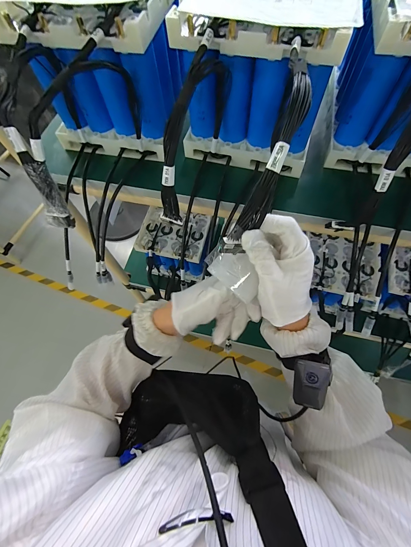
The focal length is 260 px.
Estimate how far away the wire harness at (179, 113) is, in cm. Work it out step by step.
Edges: (214, 20), (176, 223)
Physical size ~ 22.9 cm
Size in the image = sqrt((214 - 176)**2 + (223 - 20)**2) = 207 px
Distance from the camera = focal length * physical size / size in the image = 260 * 22.9 / 207 = 28.8 cm
